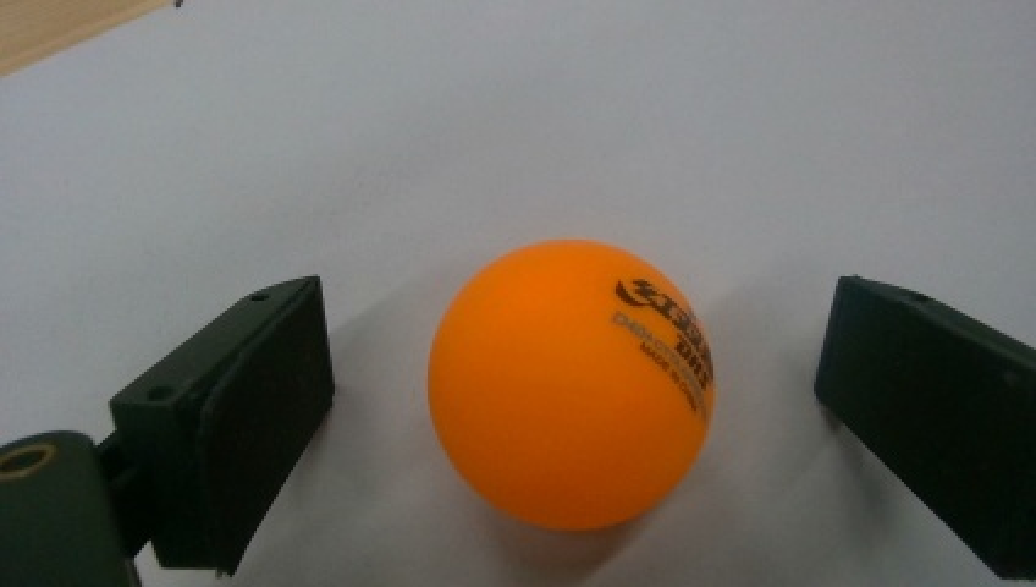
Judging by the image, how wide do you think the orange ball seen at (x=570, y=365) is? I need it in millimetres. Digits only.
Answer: 37
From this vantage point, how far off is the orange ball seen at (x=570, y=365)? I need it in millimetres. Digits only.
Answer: 61
